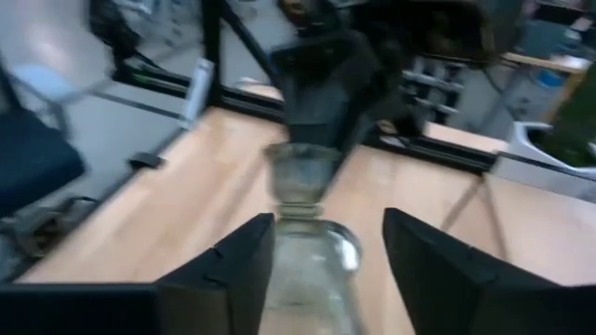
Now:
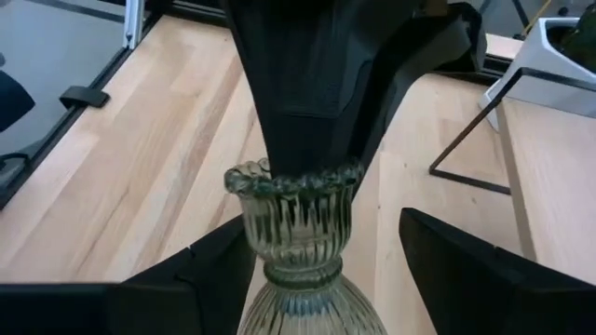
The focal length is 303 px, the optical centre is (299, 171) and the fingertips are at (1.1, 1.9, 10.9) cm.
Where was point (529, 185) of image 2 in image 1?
[512, 241]
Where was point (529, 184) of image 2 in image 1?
[512, 240]
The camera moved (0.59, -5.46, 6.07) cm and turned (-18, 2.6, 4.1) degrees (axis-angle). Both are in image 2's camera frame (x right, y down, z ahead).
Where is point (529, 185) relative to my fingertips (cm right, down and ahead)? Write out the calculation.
Same point in image 1: (512, 241)
Lens distortion: small
Without the rotation = (512, 241) rotated by (18, -2.6, -4.1) degrees = (490, 130)
Disparity in y = 130 − 185 = -55 px
Pixels from centre = 130 − 171 = -41 px
Depth = (focal length × move down − pixels from centre × move ahead) / disparity = (303 × (-5.46) − (-41) × 6.07) / (-55) = (-1654.38 − (-248.87)) / (-55) = -1405.51 / (-55) = 25.6 cm
Right of the camera ≈ 19.7 cm
Down from the camera ≈ 1.2 cm
Offset = (right, down, depth) − fingertips = (19.7, 1.2, 25.6) − (1.1, 1.9, 10.9) = (18.6, -0.7, 14.7) cm
Would the fingertips close on that exact spot? no
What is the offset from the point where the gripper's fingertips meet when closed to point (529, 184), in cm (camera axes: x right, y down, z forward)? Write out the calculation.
Same point in image 1: (512, 240)
Lens distortion: small
Without the rotation = (512, 240) rotated by (18, -2.6, -4.1) degrees = (490, 129)
Disparity in y = 129 − 184 = -55 px
Pixels from centre = 129 − 171 = -42 px
Depth = (focal length × move down − pixels from centre × move ahead) / disparity = (303 × (-5.46) − (-42) × 6.07) / (-55) = (-1654.38 − (-254.94)) / (-55) = -1399.44 / (-55) = 25.4 cm
Right of the camera ≈ 19.5 cm
Down from the camera ≈ 1.1 cm
Offset = (right, down, depth) − fingertips = (19.5, 1.1, 25.4) − (1.1, 1.9, 10.9) = (18.4, -0.8, 14.5) cm
Would the fingertips close on that exact spot? no
